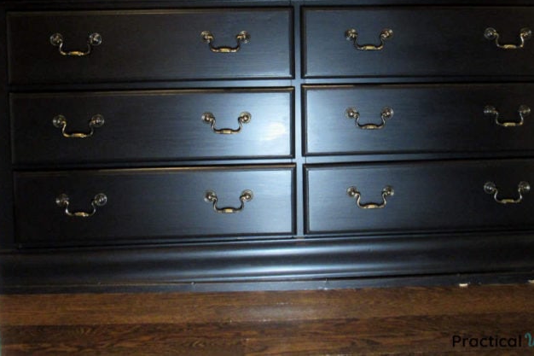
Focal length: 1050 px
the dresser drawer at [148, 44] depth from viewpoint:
2587 mm
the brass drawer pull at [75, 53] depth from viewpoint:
2581 mm
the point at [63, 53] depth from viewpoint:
2579 mm
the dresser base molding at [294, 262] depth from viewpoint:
2647 mm
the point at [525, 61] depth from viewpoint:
2658 mm
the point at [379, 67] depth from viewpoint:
2628 mm
